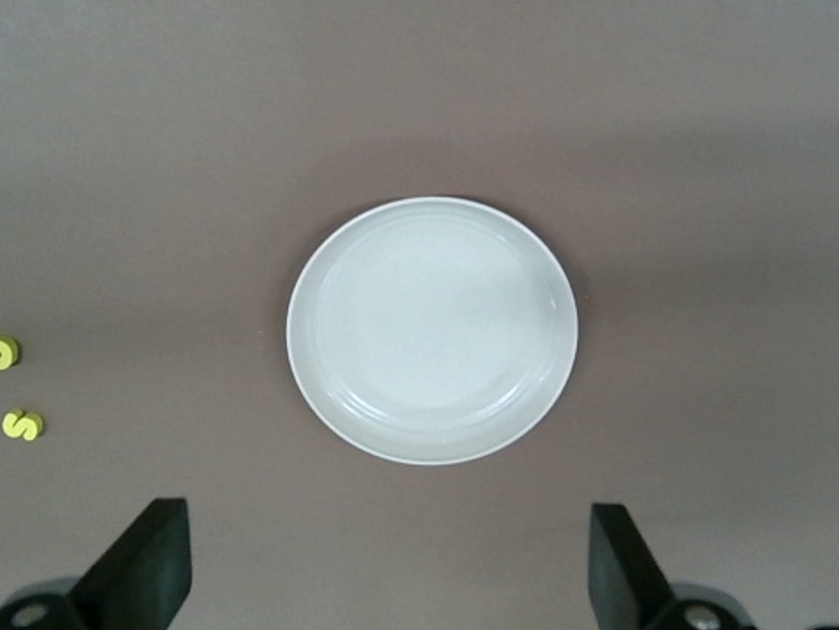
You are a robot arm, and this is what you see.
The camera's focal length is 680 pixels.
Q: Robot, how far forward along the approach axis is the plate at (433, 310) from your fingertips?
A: 31 cm or so.
